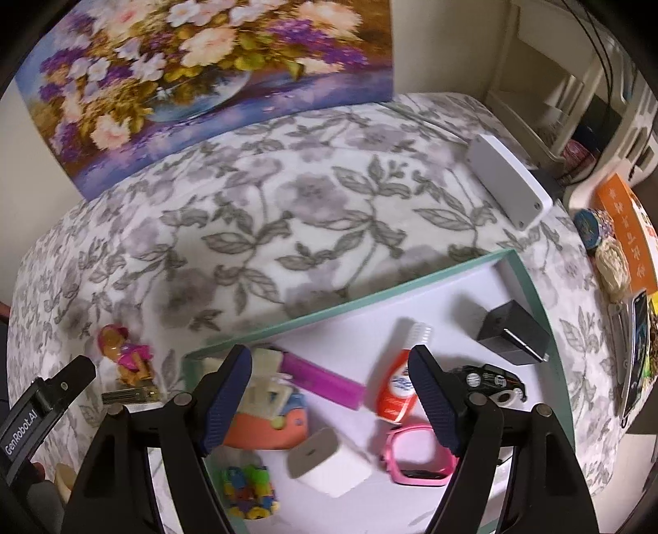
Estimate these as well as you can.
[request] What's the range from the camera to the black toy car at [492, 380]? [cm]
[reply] Roughly 14.0cm.
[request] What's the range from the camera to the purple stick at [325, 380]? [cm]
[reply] Roughly 17.2cm.
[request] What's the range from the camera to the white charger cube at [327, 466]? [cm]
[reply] Roughly 12.1cm.
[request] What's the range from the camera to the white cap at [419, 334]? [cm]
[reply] Roughly 17.1cm.
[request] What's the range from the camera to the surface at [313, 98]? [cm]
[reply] Roughly 28.8cm.
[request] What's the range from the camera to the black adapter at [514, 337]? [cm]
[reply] Roughly 14.0cm.
